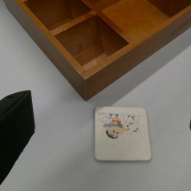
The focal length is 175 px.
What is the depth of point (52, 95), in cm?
20.4
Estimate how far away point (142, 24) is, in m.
0.260
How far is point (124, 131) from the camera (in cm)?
18.5
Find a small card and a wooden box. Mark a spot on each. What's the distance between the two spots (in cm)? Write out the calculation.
Small card: pixel (123, 133), depth ≈ 18.4 cm
Wooden box: pixel (107, 36), depth ≈ 20.4 cm
Difference in the image plane ≈ 11.0 cm
Depth difference = 20.4 - 18.4 = 2.0 cm
Straight-line distance = √(difference in the image plane² + depth difference²) = √(11.0² + 2.0²) = 11.2 cm
